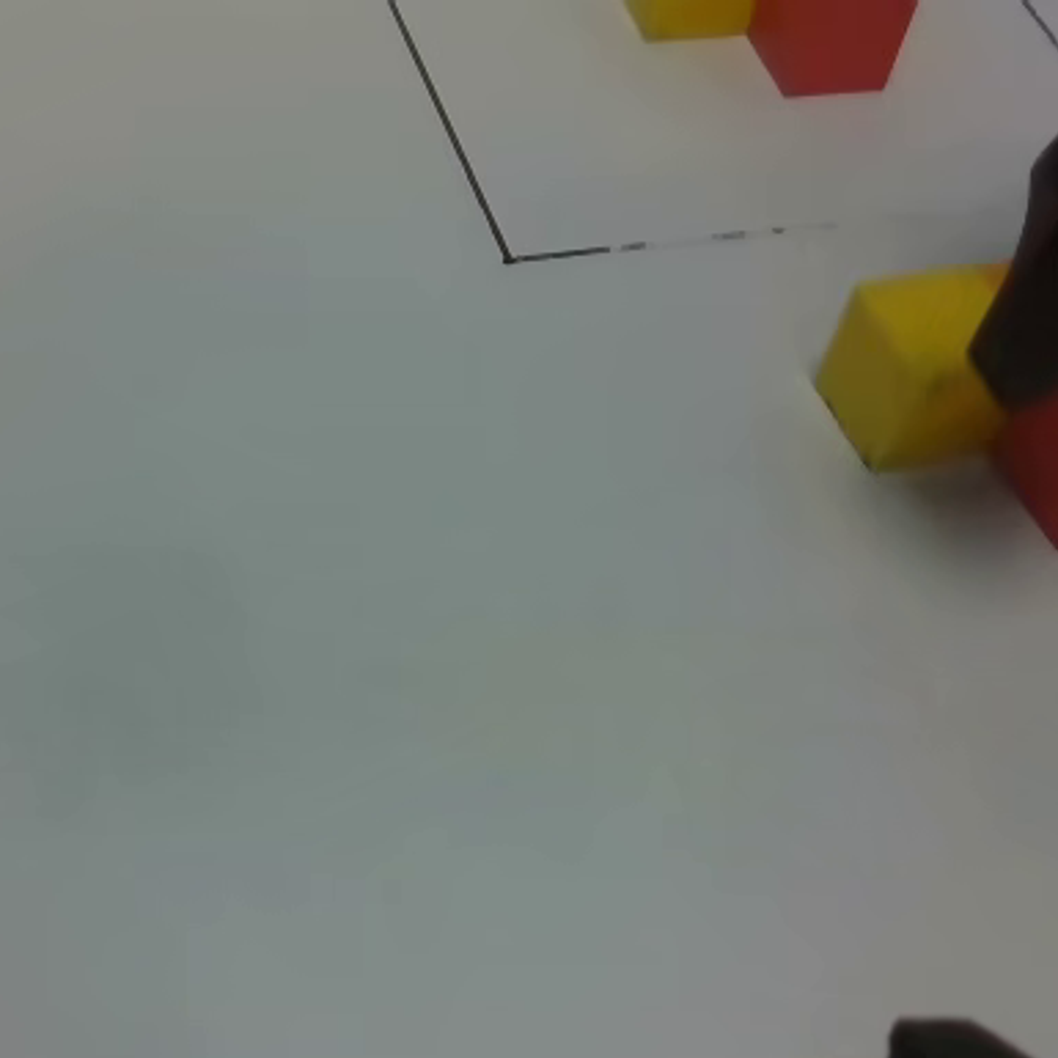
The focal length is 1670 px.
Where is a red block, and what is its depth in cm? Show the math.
Location: (825, 48)
Endpoints: (757, 48), (899, 48)
Span in pixels = 899 − 757 = 142 px
Actual span ≈ 4.8 cm
Depth = focal length × actual span ÷ span in pixels = 1670 × 4.8 ÷ 142 = 56.5 cm
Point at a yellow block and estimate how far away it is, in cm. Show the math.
Location: (899, 383)
Endpoints: (910, 276), (910, 465)
Span in pixels = 465 − 276 = 189 px
Actual span ≈ 5.3 cm
Depth = focal length × actual span ÷ span in pixels = 1670 × 5.3 ÷ 189 = 46.8 cm
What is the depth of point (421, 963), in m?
0.39
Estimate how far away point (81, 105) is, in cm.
56.9
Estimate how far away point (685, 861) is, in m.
0.41
